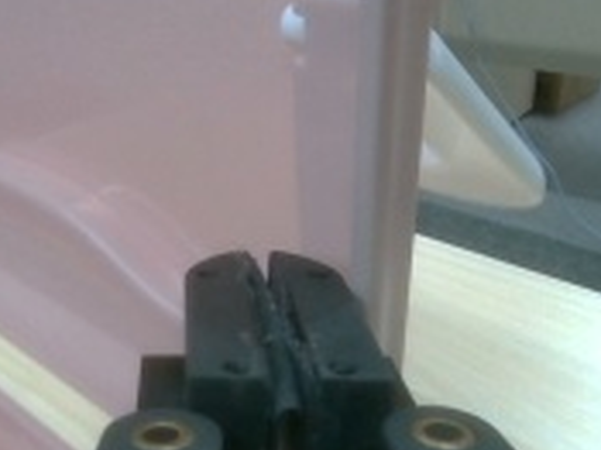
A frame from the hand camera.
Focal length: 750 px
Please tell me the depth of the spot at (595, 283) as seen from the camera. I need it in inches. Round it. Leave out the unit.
58
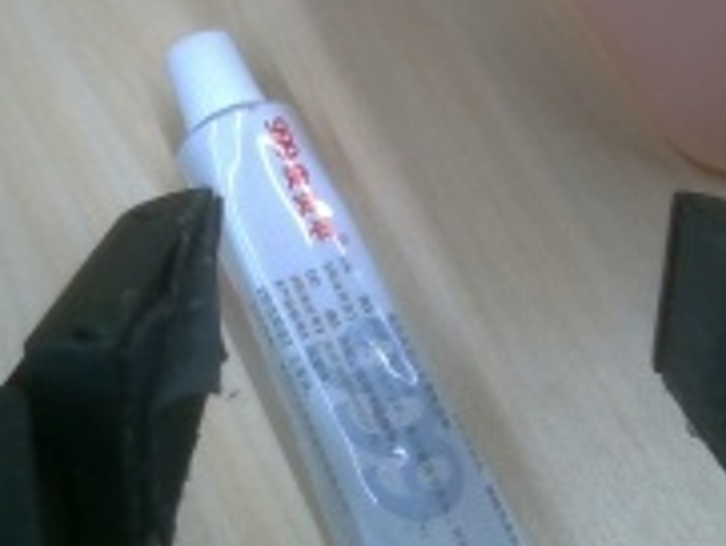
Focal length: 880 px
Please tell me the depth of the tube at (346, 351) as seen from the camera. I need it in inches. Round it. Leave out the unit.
5
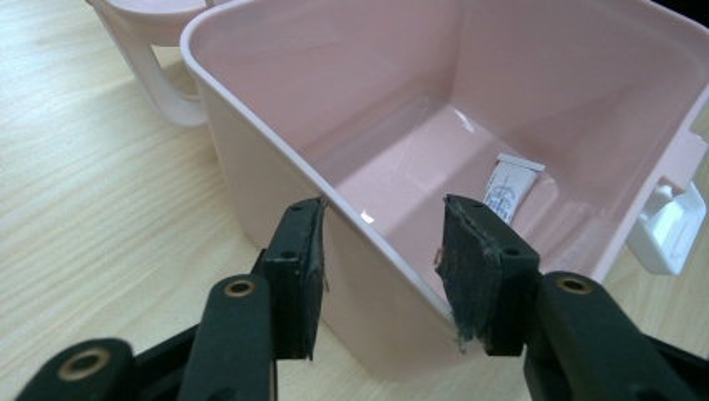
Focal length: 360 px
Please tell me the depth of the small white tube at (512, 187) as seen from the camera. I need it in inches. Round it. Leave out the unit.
10
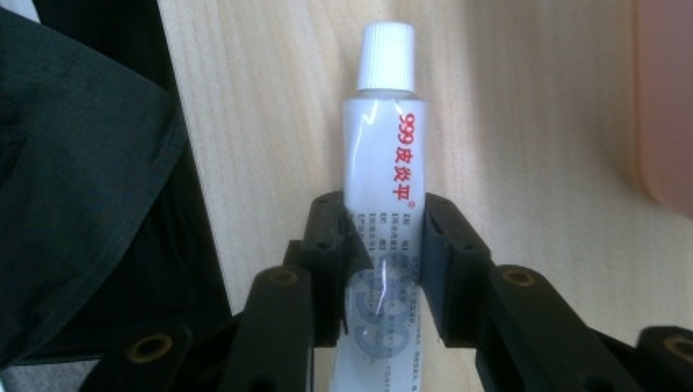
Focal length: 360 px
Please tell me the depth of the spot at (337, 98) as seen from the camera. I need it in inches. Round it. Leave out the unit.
4
